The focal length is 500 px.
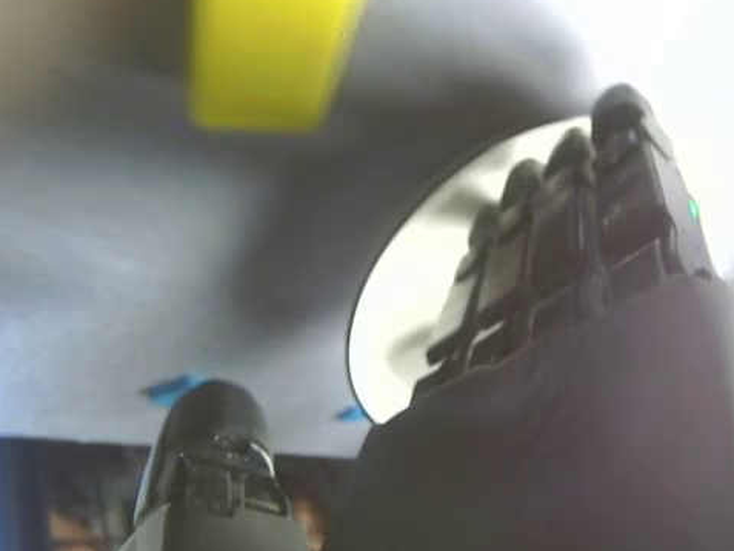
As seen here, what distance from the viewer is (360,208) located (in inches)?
7.99

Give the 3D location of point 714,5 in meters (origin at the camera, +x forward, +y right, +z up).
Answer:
(0.151, 0.113, 0.089)

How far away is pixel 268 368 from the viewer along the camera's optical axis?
1.133 feet

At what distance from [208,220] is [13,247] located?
5.6 cm

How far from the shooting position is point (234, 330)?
0.275 meters

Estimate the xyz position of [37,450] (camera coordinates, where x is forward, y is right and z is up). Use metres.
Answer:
(0.586, -0.342, -0.184)

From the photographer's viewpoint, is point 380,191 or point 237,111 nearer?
point 237,111

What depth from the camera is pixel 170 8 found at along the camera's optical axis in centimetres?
11.5

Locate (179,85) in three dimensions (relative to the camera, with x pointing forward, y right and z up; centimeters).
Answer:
(13.3, -4.5, 4.6)

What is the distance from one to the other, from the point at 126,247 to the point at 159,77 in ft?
0.246

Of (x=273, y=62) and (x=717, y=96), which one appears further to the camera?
(x=717, y=96)

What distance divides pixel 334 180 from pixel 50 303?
4.53 inches

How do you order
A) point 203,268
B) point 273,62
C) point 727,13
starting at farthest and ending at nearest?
point 203,268, point 727,13, point 273,62

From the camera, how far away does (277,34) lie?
4.15 inches

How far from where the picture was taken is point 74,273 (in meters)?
0.193

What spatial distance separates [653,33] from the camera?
156 mm

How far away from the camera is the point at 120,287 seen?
208 millimetres

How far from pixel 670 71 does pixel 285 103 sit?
14.7 cm

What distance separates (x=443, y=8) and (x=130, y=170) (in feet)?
0.319

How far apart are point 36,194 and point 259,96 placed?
77 mm

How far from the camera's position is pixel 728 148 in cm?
24.4

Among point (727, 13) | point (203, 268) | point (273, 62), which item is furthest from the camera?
point (203, 268)
